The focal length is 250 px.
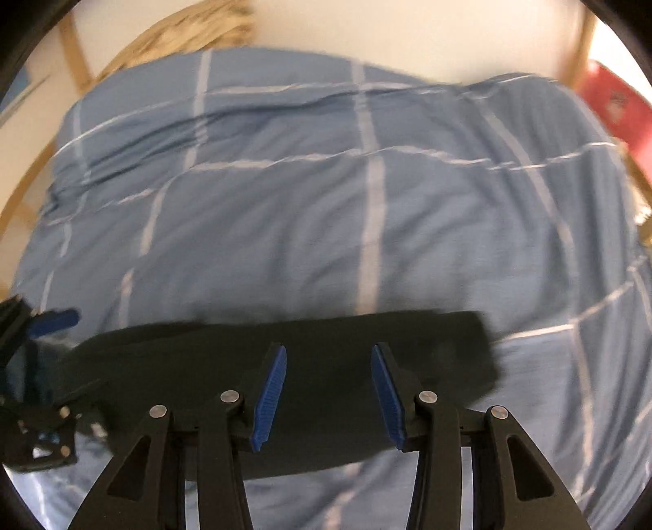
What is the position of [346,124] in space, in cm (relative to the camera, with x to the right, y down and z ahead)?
(3.1, -28.7, 39.7)

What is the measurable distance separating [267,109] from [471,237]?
42.7 cm

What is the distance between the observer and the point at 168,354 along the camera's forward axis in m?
0.212

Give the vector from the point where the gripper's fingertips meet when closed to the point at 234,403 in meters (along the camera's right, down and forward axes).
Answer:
(-0.032, 0.003, -0.059)

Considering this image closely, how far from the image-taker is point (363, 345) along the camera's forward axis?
0.216m

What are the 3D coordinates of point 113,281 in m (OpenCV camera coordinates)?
(-0.306, 0.002, 0.260)

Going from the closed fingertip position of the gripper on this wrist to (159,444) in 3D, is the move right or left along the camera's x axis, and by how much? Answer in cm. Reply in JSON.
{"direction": "left", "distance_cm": 4.9}

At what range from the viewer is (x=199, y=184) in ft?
1.051

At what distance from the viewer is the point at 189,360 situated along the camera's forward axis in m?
0.211

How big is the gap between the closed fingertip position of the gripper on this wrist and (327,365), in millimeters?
91

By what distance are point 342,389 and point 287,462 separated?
85 millimetres

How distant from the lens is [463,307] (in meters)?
0.251

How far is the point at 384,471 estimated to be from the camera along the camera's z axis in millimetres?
189

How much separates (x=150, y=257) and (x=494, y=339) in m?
0.436

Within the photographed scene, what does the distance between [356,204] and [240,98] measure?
1.113ft

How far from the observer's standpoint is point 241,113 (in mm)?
391

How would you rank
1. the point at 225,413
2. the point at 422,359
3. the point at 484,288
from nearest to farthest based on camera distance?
the point at 225,413 < the point at 422,359 < the point at 484,288

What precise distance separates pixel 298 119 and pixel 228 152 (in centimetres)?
14.4

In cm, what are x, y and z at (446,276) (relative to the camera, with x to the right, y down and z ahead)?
(13.3, -0.5, 26.3)

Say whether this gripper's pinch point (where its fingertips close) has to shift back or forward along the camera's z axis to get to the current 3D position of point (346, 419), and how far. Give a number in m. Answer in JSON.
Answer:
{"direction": "forward", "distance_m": 0.060}

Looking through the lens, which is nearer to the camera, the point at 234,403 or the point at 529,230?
the point at 234,403

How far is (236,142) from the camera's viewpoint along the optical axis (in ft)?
1.186

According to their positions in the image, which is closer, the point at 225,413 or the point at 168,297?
the point at 225,413

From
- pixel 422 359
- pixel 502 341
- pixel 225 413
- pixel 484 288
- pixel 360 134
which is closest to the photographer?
pixel 225 413

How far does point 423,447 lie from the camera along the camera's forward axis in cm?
5.8

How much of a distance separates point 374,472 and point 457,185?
14.65 inches

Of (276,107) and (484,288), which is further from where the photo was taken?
(276,107)
